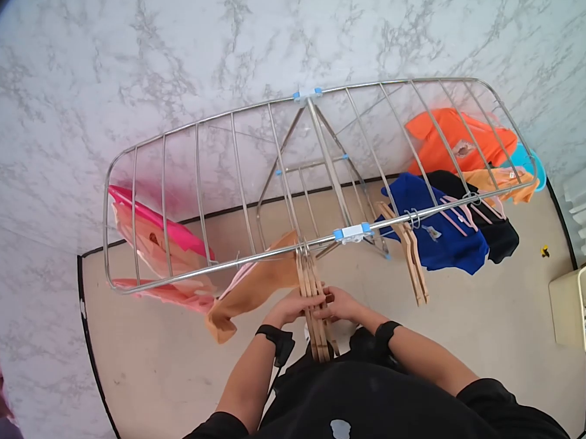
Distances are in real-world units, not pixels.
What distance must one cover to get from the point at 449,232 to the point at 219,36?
952mm

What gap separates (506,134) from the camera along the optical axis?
84.1 centimetres

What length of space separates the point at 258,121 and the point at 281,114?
87mm

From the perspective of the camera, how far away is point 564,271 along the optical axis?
130.4 centimetres

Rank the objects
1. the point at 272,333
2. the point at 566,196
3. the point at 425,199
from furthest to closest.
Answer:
1. the point at 566,196
2. the point at 425,199
3. the point at 272,333

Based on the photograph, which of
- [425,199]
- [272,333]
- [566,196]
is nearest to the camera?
[272,333]

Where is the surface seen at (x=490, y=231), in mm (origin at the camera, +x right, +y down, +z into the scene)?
(723, 36, 794)

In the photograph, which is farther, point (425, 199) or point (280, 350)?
point (425, 199)

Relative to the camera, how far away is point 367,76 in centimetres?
76.1

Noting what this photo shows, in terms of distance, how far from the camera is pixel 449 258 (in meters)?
0.919

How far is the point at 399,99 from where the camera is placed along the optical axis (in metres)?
0.881

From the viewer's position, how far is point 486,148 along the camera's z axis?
977 mm

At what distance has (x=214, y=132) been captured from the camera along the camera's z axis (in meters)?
0.908

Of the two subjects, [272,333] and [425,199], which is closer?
[272,333]

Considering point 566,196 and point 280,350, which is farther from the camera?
point 566,196

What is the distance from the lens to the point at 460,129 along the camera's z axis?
3.030 ft

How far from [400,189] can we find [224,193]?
0.871 metres

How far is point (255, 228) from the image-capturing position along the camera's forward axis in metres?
1.513

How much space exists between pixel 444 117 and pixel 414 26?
465mm

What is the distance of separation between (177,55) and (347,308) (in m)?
0.757

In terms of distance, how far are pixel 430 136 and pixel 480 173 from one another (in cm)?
32.5

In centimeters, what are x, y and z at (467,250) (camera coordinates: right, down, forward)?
(61.8, 10.8, 80.3)

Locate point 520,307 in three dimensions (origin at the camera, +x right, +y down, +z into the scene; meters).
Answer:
(1.587, 0.626, 1.309)
